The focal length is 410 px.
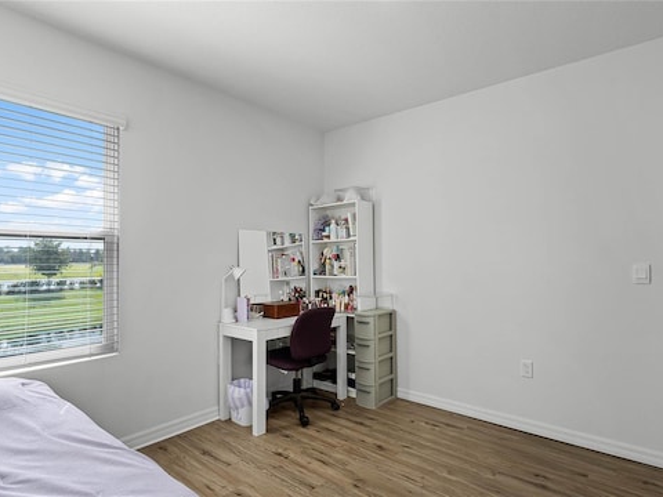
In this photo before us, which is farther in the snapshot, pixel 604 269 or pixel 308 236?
pixel 308 236

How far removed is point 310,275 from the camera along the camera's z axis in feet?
13.7

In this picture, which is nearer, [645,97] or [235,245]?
[645,97]

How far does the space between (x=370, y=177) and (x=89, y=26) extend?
2419 millimetres

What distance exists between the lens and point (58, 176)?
96.7 inches

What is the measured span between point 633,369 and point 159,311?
3.15 m

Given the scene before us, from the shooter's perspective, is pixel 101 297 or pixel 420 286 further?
pixel 420 286

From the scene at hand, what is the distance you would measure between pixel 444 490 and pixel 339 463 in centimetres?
65

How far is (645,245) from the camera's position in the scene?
2.47 m

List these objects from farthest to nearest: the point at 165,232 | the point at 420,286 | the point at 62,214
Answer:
the point at 420,286 → the point at 165,232 → the point at 62,214

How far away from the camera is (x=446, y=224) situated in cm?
339

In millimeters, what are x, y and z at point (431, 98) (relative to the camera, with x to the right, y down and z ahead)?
(853, -1268, 3411)

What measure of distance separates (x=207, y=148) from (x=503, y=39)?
87.4 inches

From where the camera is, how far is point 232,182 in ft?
11.2

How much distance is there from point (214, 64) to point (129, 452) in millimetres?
2420

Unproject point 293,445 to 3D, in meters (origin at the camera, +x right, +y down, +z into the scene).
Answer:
(-0.25, 1.33, 2.77)

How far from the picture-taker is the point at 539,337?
2889 mm

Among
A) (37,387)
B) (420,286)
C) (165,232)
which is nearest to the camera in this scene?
(37,387)

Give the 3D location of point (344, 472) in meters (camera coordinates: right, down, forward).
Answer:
(0.08, 1.33, 2.40)

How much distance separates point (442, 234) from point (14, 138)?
2.94m

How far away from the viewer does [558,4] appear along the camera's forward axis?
2.13 m

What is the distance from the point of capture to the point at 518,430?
2.94 m

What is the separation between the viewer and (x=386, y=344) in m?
3.62
